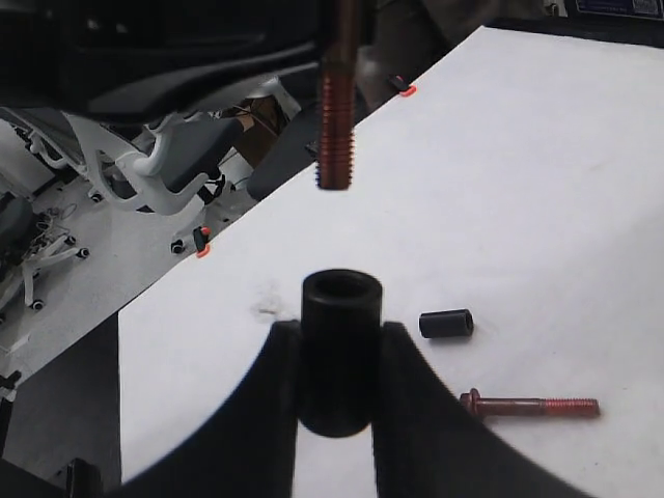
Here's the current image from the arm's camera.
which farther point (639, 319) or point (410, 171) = Point (410, 171)
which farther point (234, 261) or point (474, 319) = Point (234, 261)
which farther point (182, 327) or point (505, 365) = Point (182, 327)
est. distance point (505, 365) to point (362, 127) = 0.38 metres
